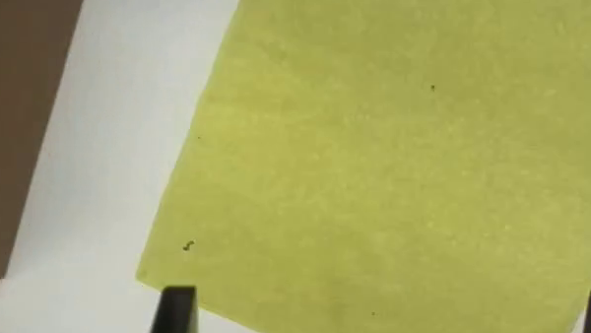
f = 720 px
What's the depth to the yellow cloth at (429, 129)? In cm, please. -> The yellow cloth at (429, 129) sits about 52.2 centimeters away.
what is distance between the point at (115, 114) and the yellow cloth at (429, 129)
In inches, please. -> 9.5 inches
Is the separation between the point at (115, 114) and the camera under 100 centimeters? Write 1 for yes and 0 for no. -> 1
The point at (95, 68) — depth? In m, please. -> Close to 0.564 meters.
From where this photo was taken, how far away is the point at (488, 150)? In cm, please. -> 51.6 centimeters or so.
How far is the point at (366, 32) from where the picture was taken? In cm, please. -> It's about 52.1 centimeters away.
